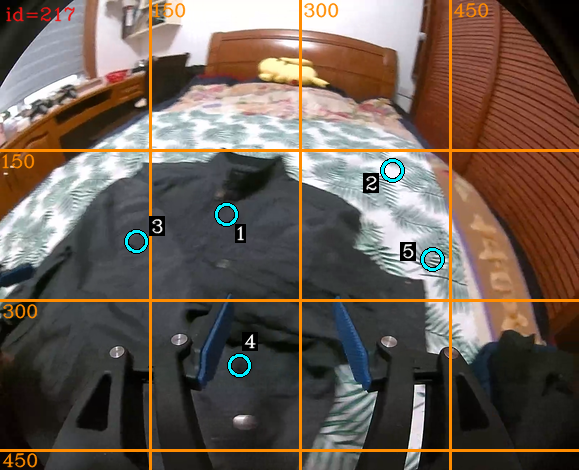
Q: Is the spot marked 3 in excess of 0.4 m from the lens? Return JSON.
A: {"result": false}
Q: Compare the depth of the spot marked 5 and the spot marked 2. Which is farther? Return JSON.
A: {"result": "spot marked 2"}
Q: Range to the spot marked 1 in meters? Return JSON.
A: {"result_m": 0.350}
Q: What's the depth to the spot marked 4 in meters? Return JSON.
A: {"result_m": 0.181}
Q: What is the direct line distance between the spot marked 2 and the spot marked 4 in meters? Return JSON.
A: {"result_m": 0.496}
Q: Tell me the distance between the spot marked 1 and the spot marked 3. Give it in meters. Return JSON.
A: {"result_m": 0.151}
